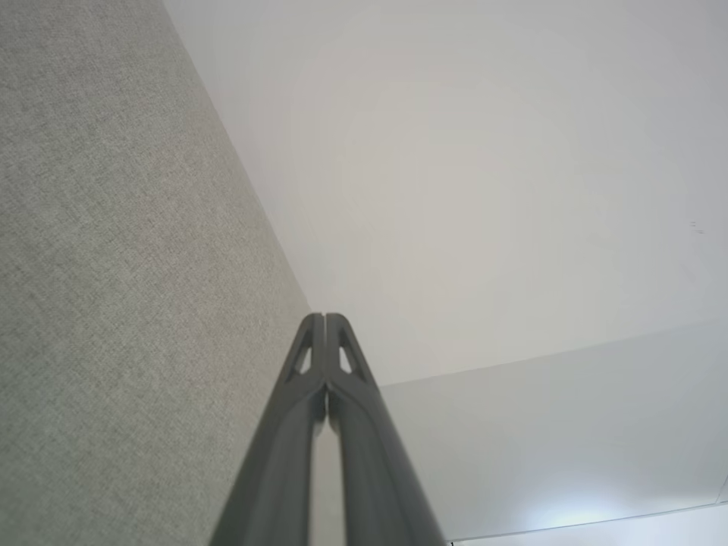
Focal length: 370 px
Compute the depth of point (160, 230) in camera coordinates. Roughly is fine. About 0.22 metres
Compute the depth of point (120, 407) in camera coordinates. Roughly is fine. About 0.17 metres
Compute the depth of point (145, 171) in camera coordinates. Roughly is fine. About 0.22 metres
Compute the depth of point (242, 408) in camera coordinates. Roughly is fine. About 0.25 metres
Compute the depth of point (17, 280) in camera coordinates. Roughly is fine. About 0.13 metres
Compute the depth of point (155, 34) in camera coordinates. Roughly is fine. About 0.28 metres
